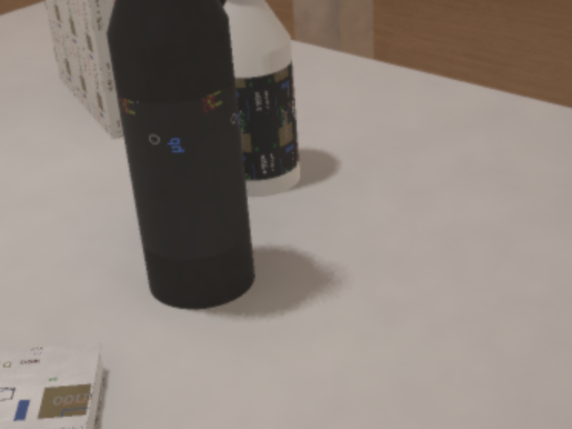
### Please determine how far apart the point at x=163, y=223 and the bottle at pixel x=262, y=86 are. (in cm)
approx. 17.1 cm

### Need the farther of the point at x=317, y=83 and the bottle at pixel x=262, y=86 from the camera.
the point at x=317, y=83

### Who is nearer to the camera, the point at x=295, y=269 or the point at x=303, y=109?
the point at x=295, y=269

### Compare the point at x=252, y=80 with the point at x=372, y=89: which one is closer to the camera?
the point at x=252, y=80

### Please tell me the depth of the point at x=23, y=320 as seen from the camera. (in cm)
approx. 66.4 cm

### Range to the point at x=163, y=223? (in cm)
approx. 63.2 cm

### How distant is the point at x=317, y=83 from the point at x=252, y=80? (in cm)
approx. 26.3 cm

